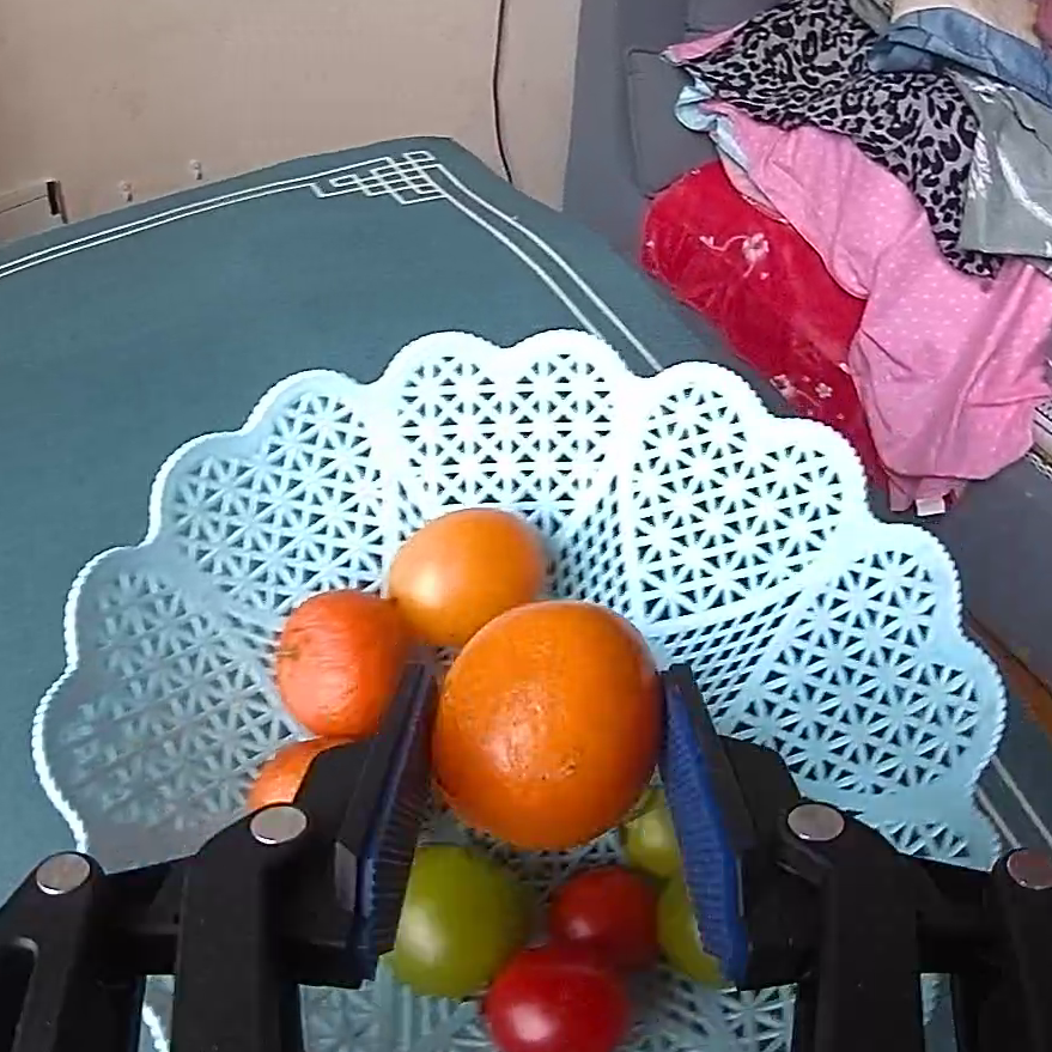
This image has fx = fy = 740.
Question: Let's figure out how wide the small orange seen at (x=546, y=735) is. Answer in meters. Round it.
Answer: 0.03 meters

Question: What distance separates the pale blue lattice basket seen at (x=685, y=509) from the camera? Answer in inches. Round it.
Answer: 8 inches

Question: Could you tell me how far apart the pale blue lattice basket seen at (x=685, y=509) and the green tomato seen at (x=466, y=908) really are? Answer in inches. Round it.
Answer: 5 inches

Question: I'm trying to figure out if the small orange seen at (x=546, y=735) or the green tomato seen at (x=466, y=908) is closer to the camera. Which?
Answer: the small orange

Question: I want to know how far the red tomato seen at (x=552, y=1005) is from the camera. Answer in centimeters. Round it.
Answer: 12 centimeters

